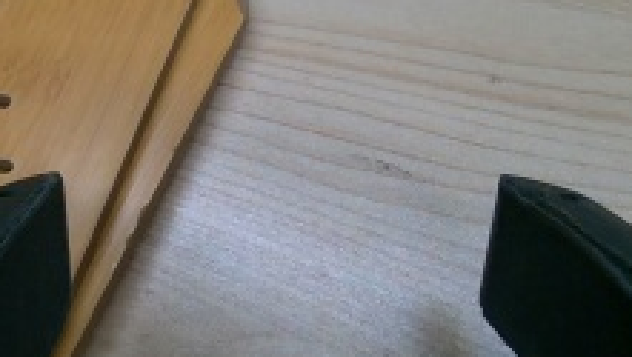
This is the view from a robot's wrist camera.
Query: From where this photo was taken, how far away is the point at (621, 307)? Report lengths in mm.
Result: 73 millimetres
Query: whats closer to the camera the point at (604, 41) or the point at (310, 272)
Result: the point at (310, 272)
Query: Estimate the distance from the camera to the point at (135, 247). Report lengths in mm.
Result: 122 millimetres
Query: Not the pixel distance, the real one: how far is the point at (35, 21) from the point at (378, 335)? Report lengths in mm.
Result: 106 millimetres
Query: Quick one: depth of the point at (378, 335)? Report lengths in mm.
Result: 117 millimetres
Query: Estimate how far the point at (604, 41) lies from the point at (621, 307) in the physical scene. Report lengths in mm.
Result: 99 millimetres
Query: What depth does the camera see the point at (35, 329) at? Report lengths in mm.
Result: 75 millimetres
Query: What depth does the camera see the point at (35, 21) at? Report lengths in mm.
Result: 142 millimetres
